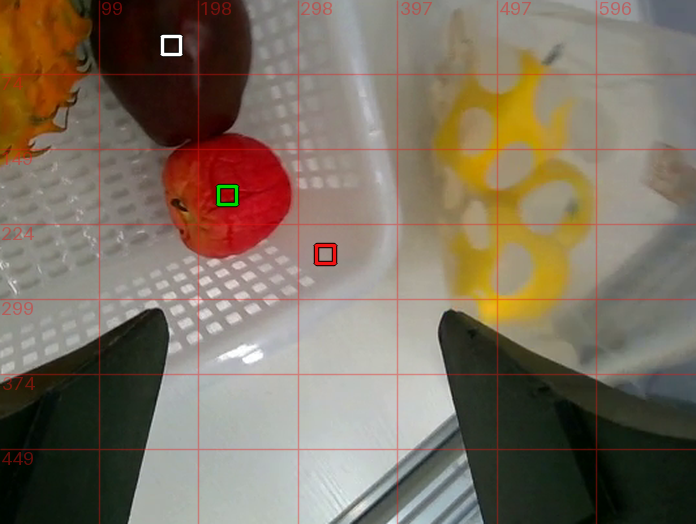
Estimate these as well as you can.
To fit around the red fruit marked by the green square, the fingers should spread 2.6 inches.
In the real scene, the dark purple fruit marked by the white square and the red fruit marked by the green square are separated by 2.8 inches, point to point.
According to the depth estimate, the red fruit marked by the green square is 9.9 inches from the camera.
